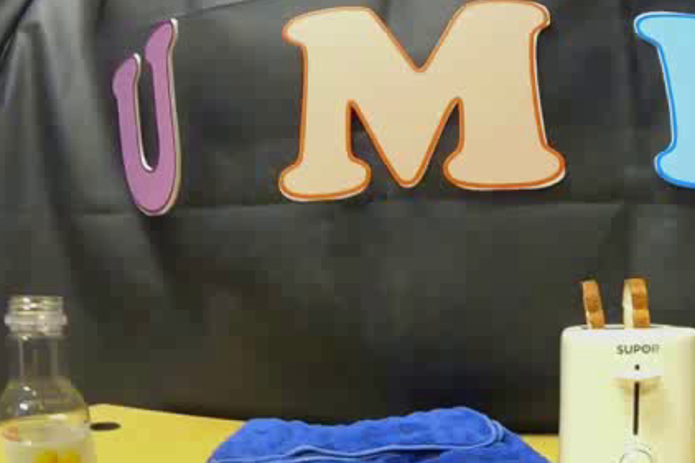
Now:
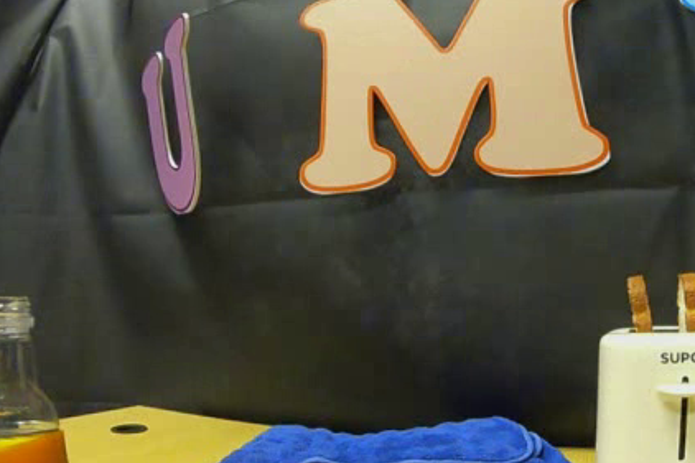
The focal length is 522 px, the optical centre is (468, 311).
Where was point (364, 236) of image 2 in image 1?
[337, 241]
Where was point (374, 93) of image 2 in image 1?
[352, 107]
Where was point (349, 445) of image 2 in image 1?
[330, 435]
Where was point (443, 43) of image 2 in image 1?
[418, 63]
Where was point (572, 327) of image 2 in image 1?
[525, 327]
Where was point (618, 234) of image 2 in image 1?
[568, 243]
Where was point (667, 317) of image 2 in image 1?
[615, 316]
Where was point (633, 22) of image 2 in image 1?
[591, 48]
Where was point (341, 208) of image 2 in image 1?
[316, 214]
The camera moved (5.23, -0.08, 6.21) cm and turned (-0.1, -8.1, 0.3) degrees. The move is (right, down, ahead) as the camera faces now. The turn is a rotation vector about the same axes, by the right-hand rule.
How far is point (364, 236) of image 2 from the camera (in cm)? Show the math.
In image 1: (337, 241)
Lens distortion: too large to triangulate
Depth: about 66.1 cm
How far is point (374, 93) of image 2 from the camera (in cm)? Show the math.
In image 1: (352, 107)
Lens distortion: too large to triangulate
Depth: about 63.1 cm
